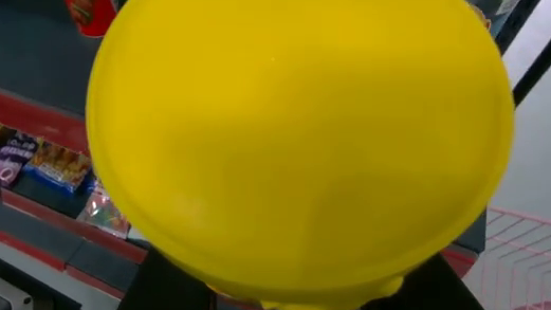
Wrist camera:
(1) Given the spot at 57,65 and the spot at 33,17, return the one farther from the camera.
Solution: the spot at 33,17
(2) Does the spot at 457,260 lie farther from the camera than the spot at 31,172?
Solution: no
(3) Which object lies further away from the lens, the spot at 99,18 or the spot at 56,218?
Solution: the spot at 56,218
